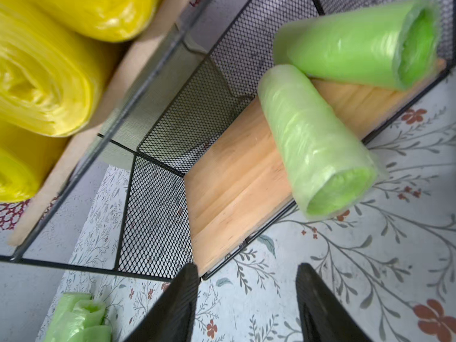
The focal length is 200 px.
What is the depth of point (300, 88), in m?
0.18
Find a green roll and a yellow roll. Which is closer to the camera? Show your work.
Green roll: pixel (374, 46), depth ≈ 13.6 cm
Yellow roll: pixel (108, 10), depth ≈ 7.3 cm
Depths: 7.3 < 13.6
Closer: yellow roll
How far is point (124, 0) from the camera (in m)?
0.07
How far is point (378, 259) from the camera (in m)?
0.14
